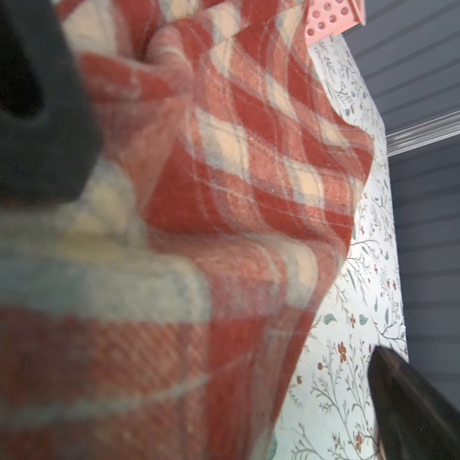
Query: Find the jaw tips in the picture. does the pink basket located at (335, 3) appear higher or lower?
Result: higher
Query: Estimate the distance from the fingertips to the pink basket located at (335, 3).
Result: 0.371 m
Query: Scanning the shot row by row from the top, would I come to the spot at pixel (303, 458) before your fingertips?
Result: no
